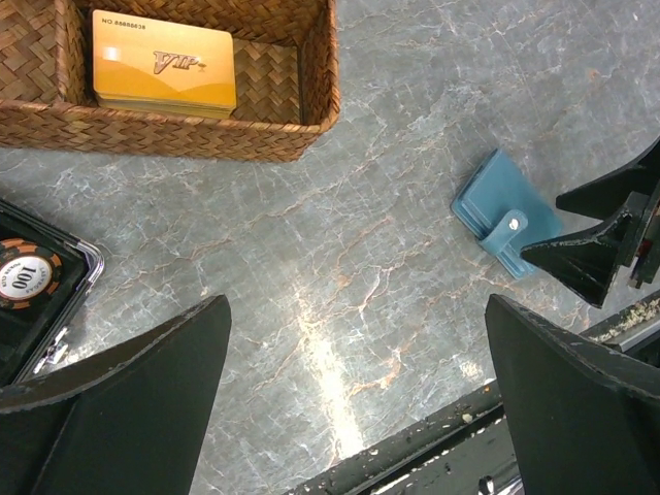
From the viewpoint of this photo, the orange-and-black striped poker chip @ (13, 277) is 24.7 centimeters away.
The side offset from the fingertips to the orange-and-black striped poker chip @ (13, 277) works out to 19.2 centimeters to the left.
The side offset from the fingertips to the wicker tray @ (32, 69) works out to 20.5 centimeters to the left.
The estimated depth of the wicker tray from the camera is 27.8 centimeters.
